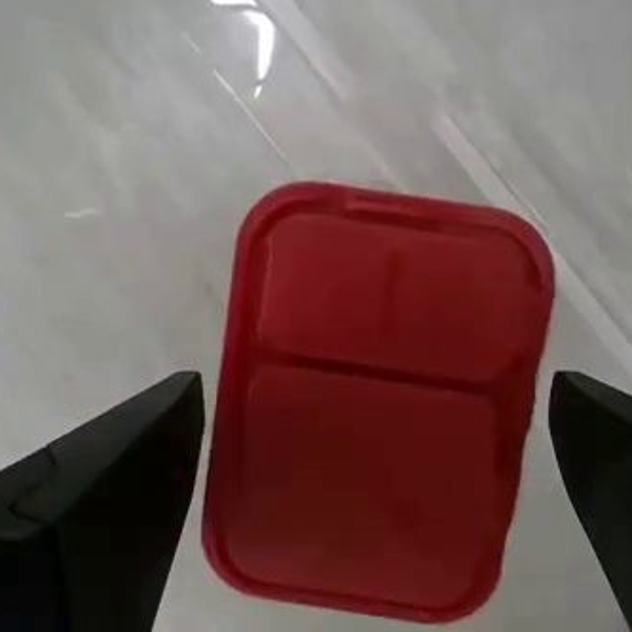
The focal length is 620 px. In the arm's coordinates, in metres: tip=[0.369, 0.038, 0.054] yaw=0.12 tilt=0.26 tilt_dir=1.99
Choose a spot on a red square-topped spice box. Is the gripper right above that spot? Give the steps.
Red square-topped spice box: pixel (376, 395)
Spot straight below the gripper: (383, 403)
Gap right in the picture ≈ -0.001 m
Gap up in the picture ≈ 0.005 m
Picture right, in the arm's axes = (cos(yaw), sin(yaw)) = (cos(0.12), sin(0.12)) = (0.993, 0.120)
Picture up, in the arm's axes = (-sin(yaw), cos(yaw)) = (-0.120, 0.993)
Move = gap right · picture right + gap up · picture up = -0.001 · (0.993, 0.120) + 0.005 · (-0.120, 0.993) = (-0.002, 0.005) m
New position = tip + move = (0.369, 0.038) + (-0.002, 0.005) = (0.367, 0.043) m
Distance to move = √((-0.002)² + 0.005²) = 0.005 m
Lined up (within 0.02 m)? 0.005 < 0.02, so yes
